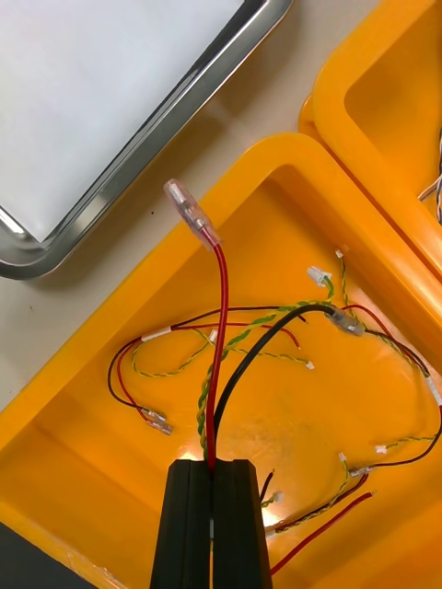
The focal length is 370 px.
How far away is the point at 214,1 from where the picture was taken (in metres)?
0.207

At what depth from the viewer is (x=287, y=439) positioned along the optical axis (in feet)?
0.967

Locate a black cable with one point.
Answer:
(267, 335)

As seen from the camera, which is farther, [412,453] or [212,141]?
[412,453]

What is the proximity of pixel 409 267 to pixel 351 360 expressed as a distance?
108 millimetres

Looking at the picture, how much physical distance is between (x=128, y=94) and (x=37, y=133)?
64 mm

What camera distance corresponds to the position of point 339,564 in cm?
33.5

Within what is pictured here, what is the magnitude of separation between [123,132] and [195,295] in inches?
4.60

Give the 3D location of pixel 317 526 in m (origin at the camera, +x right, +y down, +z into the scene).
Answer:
(0.093, 0.208, 0.321)

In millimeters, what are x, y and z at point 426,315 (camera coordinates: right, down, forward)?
(116, 11, 197)

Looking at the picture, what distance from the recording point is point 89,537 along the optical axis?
0.267 meters

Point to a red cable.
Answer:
(222, 314)

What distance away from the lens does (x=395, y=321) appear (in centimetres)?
26.2

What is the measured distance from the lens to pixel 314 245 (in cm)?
24.9

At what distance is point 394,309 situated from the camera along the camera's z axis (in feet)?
0.841

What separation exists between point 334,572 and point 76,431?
0.895 feet

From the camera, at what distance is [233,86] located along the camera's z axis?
0.732ft

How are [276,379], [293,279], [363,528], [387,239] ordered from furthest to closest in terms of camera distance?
[363,528] → [276,379] → [293,279] → [387,239]

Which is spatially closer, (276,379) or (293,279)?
(293,279)
